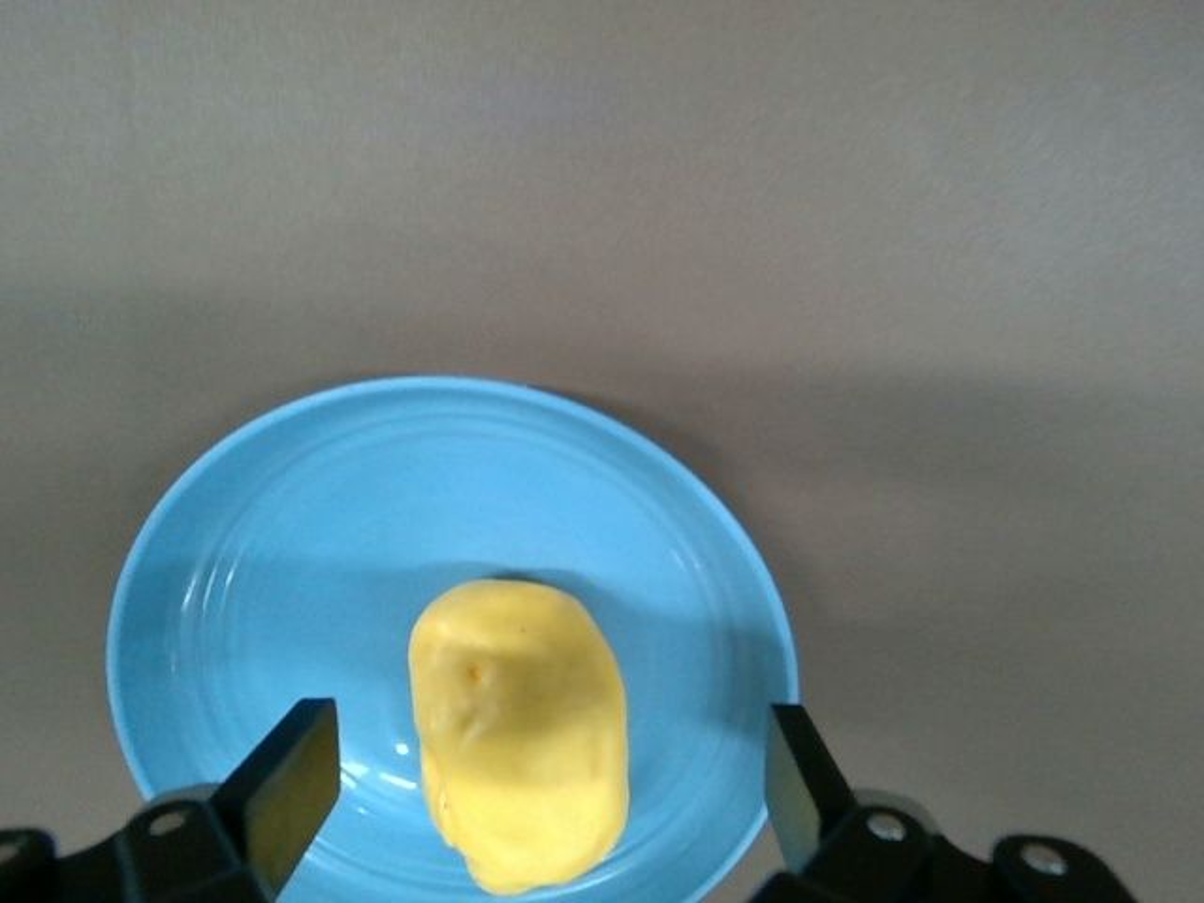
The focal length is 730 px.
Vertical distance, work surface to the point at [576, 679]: 2.9 cm
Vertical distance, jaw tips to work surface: 6.4 cm
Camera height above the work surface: 20.8 cm
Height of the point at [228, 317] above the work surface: 0.0 cm
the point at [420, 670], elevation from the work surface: 2.6 cm
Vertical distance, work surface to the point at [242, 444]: 2.3 cm
